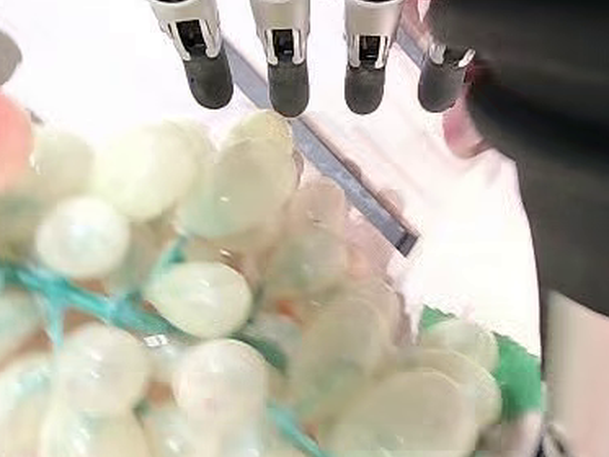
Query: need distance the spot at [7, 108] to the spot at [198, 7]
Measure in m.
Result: 0.053 meters.
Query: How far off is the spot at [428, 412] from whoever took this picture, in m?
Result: 0.121 meters.
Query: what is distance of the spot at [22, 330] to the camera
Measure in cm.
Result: 12.4 centimeters.
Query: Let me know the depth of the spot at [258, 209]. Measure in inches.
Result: 5.5 inches.
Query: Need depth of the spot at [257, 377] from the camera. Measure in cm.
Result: 13.1 centimeters.
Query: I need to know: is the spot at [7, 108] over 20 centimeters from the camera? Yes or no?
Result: No.
